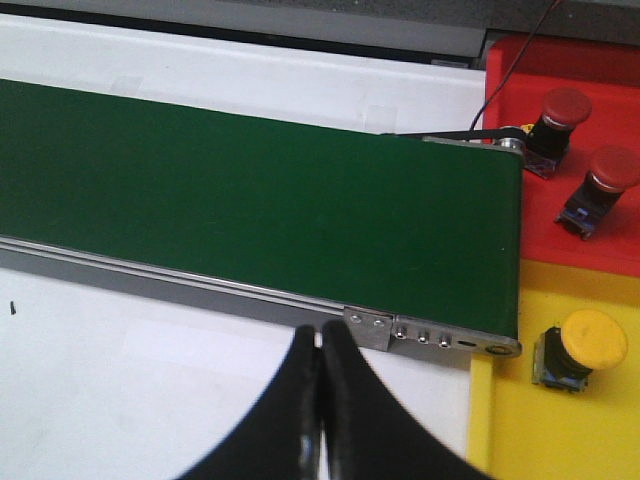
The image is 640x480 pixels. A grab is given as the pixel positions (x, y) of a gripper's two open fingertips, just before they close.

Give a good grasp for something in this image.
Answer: [[542, 315], [612, 391]]

